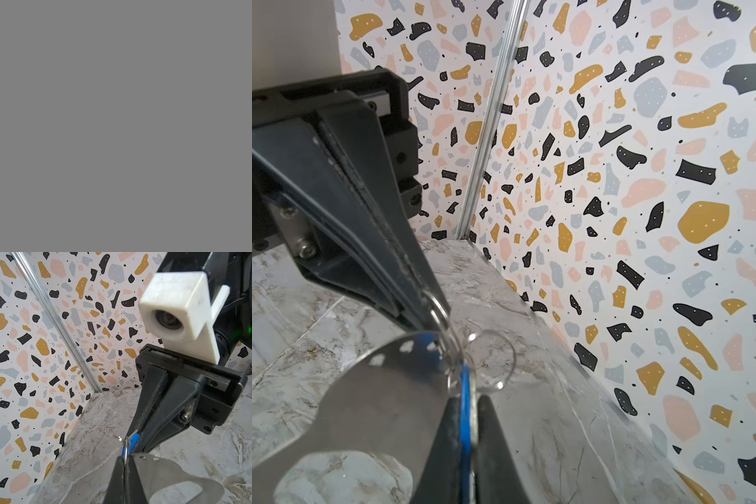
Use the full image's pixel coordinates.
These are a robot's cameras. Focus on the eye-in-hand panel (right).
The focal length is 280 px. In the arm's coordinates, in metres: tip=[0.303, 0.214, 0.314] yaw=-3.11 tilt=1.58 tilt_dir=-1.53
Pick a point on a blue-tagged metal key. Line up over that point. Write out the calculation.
Blue-tagged metal key: at (466, 393)
Where the gripper would land: (465, 410)
Offset right in the image ≈ -0.002 m
Offset up in the image ≈ -0.003 m
Image right, in the arm's axes = (cos(yaw), sin(yaw)) = (cos(-3.11), sin(-3.11)) = (-1.000, -0.032)
Image up, in the arm's axes = (-sin(yaw), cos(yaw)) = (0.032, -1.000)
Move = offset right × image right + offset up × image up = -0.002 × (-1.000, -0.032) + (-0.003) × (0.032, -1.000) = (0.002, 0.003) m
Target = tip + move = (0.303, 0.214) + (0.002, 0.003) = (0.305, 0.217) m
Distance to move = √(0.002² + 0.003²) = 0.004 m
Lined up to begin with (within 0.02 m)? 0.004 < 0.02, so yes
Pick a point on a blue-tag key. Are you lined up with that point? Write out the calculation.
Blue-tag key: at (468, 418)
Where the gripper would land: (465, 410)
Offset right in the image ≈ -0.002 m
Offset up in the image ≈ -0.011 m
Image right, in the arm's axes = (cos(yaw), sin(yaw)) = (cos(-3.11), sin(-3.11)) = (-1.000, -0.032)
Image up, in the arm's axes = (-sin(yaw), cos(yaw)) = (0.032, -1.000)
Move = offset right × image right + offset up × image up = -0.002 × (-1.000, -0.032) + (-0.011) × (0.032, -1.000) = (0.002, 0.011) m
Target = tip + move = (0.303, 0.214) + (0.002, 0.011) = (0.305, 0.225) m
Distance to move = √(0.002² + 0.011²) = 0.011 m
Lined up (within 0.02 m)? 0.011 < 0.02, so yes
